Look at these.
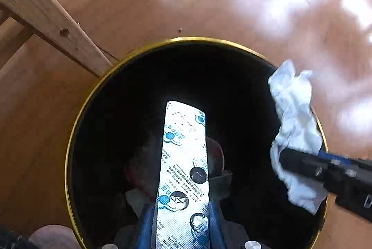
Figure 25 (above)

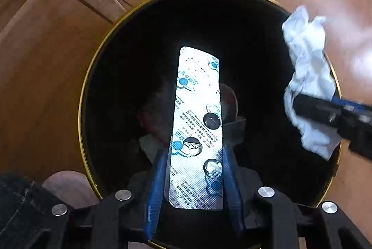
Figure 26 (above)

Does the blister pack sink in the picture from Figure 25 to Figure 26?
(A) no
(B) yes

A

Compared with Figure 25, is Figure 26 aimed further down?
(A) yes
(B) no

A

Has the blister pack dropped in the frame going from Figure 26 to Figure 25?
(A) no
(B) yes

B

